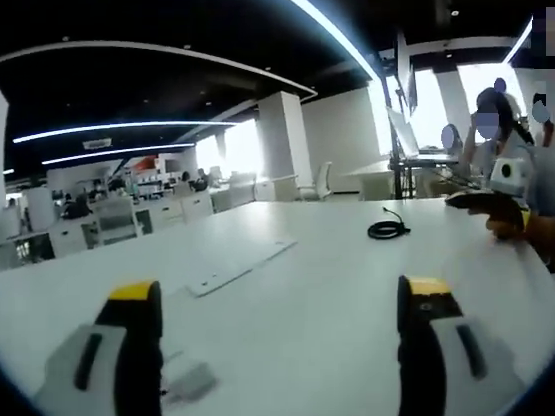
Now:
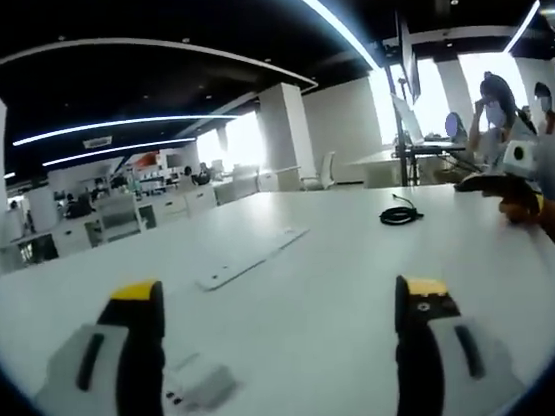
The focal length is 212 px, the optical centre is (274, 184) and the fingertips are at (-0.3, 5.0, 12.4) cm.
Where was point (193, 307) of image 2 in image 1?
[186, 311]
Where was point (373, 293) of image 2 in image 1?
[362, 304]
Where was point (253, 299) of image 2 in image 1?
[240, 305]
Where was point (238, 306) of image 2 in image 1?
[225, 311]
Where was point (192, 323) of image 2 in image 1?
[183, 325]
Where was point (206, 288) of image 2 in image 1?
[196, 294]
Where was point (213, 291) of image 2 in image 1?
[203, 297]
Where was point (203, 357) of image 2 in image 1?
[187, 355]
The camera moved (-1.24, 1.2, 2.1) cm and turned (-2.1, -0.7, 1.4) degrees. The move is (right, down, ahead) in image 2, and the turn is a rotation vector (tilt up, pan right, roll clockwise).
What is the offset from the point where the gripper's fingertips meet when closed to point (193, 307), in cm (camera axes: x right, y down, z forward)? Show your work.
Same point in image 1: (186, 311)
Lens distortion: too large to triangulate
Estimated depth ≈ 25.6 cm
Right of the camera ≈ -12.0 cm
Down from the camera ≈ 18.0 cm
From the fingertips = (right, down, depth) - fingertips = (-12.0, 18.0, 25.6) - (-0.3, 5.0, 12.4) = (-11.7, 13.0, 13.2) cm
Between the fingers? no
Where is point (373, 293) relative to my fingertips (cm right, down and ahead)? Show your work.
Same point in image 1: (362, 304)
Lens distortion: too large to triangulate
Estimated depth ≈ 22.5 cm
Right of the camera ≈ 12.7 cm
Down from the camera ≈ 14.0 cm
From the fingertips = (right, down, depth) - fingertips = (12.7, 14.0, 22.5) - (-0.3, 5.0, 12.4) = (13.0, 9.0, 10.1) cm
Between the fingers? no
